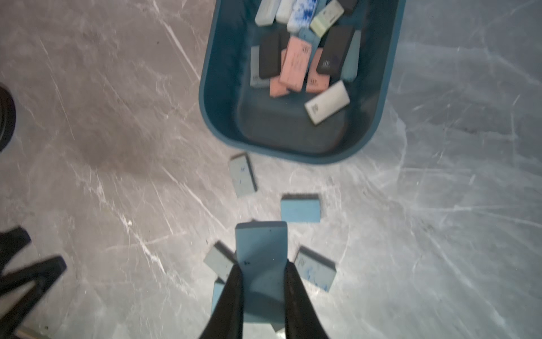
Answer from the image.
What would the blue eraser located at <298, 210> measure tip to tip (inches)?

1.7 inches

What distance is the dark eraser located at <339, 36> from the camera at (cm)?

19.5 centimeters

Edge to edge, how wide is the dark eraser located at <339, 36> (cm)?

2.5 centimeters

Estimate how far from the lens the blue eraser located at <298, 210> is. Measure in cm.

21.8 centimeters

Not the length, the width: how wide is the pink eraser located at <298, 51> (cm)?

2.5 centimeters

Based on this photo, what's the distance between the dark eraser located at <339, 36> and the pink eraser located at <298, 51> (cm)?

4.7 centimeters

